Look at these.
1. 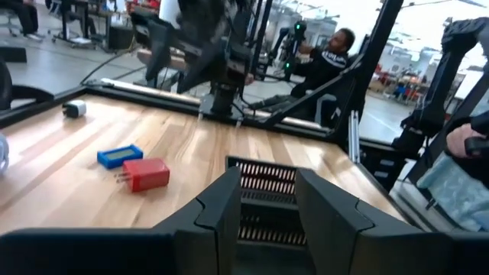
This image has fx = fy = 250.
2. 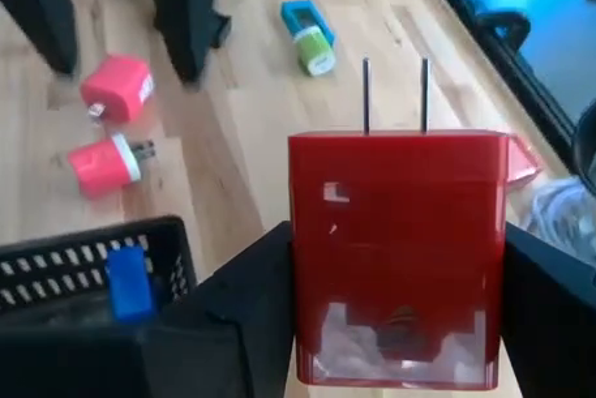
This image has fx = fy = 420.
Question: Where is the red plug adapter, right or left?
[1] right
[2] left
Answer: 1

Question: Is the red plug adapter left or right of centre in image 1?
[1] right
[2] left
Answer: 2

